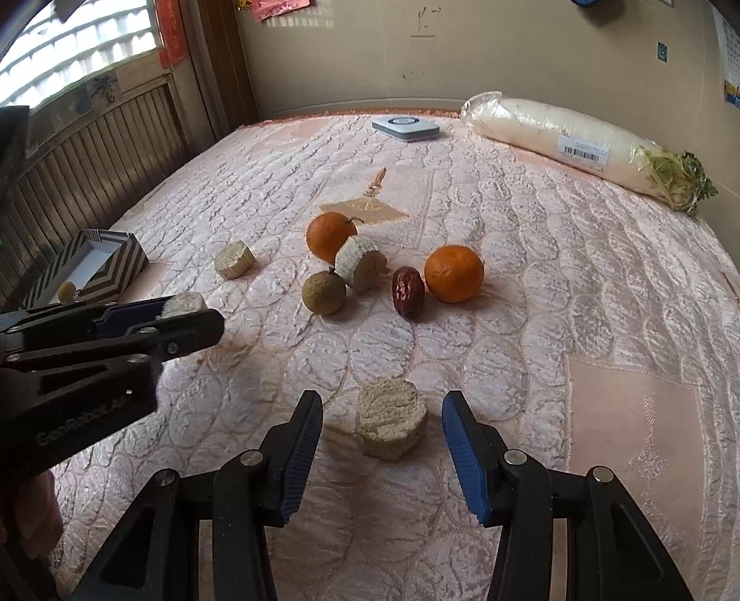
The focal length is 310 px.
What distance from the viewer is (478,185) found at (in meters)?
0.255

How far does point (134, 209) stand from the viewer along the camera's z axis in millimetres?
370

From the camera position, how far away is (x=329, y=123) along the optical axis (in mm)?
444

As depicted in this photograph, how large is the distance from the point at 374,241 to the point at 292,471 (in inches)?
6.47

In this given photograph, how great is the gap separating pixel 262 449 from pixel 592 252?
0.770 feet

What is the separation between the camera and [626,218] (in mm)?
208

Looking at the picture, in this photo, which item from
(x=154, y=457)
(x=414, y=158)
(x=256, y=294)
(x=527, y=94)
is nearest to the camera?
(x=154, y=457)

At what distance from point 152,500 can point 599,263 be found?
26.2cm

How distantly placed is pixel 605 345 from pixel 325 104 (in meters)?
0.783

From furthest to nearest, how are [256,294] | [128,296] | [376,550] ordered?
[128,296], [256,294], [376,550]

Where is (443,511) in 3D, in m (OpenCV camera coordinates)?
(0.028, 0.080, 0.094)

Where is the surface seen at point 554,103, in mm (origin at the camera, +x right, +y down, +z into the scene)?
(403, -448, 483)

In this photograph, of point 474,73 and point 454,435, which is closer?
point 454,435

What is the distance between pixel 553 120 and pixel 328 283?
1.022 feet

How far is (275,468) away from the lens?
70mm

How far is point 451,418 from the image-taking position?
101mm

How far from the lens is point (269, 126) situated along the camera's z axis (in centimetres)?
51.4

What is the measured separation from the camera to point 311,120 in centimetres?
47.9

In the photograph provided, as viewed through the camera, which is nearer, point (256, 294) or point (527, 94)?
point (256, 294)

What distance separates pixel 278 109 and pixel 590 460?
914mm

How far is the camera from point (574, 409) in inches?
4.39

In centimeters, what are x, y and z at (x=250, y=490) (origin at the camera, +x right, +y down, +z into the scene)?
(-3.0, 4.7, 6.1)

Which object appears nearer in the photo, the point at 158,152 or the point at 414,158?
the point at 414,158
